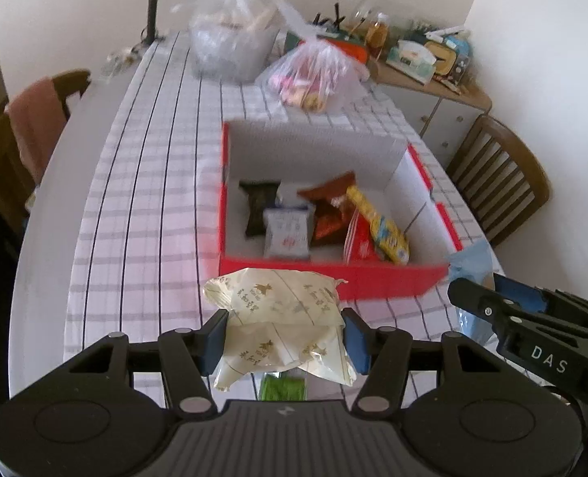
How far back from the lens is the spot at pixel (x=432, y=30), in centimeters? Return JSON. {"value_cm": 92.1}
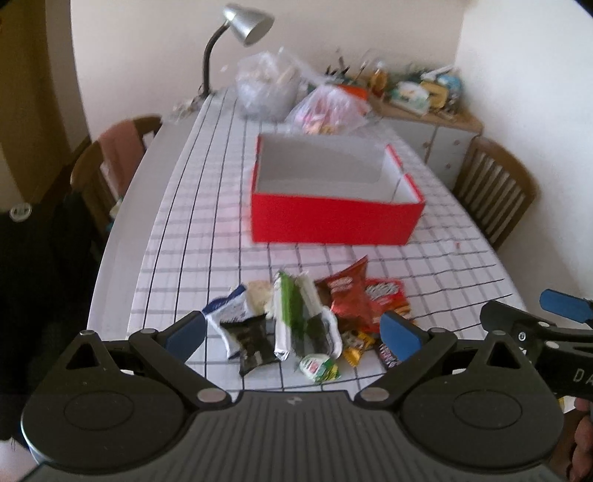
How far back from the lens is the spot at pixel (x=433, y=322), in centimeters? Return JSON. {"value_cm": 37.3}
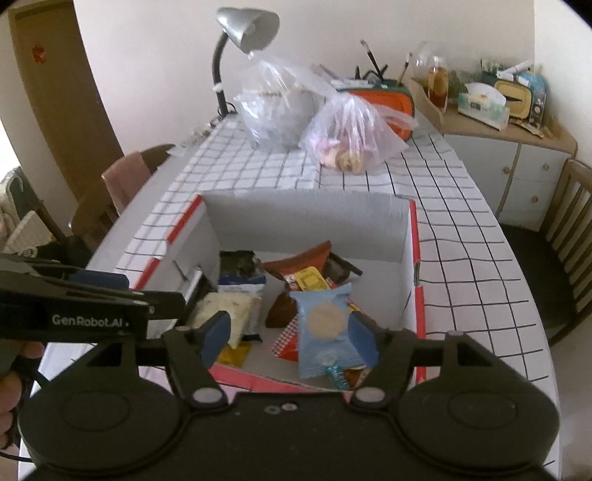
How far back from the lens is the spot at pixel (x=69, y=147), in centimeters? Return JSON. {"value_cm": 154.4}
